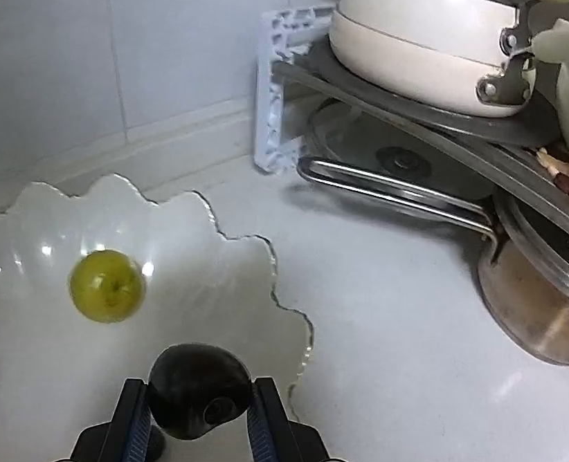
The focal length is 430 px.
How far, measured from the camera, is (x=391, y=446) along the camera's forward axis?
0.765 ft

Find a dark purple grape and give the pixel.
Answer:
(199, 389)

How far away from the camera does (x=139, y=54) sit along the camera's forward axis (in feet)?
1.080

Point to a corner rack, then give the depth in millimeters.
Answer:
[493, 162], 248 millimeters

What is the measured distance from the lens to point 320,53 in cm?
34.0

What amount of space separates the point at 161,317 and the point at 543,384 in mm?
297

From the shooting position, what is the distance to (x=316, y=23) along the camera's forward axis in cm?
35.0

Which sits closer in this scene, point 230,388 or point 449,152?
point 230,388

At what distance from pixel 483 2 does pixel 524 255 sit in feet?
0.574

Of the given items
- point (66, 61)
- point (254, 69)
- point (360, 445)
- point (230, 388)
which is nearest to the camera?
point (230, 388)

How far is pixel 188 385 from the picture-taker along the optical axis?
0.339 ft

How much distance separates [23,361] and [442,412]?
0.284 metres

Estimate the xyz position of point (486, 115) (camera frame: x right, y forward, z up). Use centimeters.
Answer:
(14.7, 27.5, 8.4)

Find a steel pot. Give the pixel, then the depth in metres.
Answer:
(552,312), 0.264 metres

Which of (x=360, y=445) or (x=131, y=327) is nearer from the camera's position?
(x=360, y=445)

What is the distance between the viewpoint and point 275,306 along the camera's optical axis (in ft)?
0.757

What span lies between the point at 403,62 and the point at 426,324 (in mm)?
188

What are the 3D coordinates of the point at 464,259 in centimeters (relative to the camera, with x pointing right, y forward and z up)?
(16.7, 37.0, -2.2)

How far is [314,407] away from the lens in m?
0.249

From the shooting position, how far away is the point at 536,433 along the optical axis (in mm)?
244

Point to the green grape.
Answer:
[107,286]
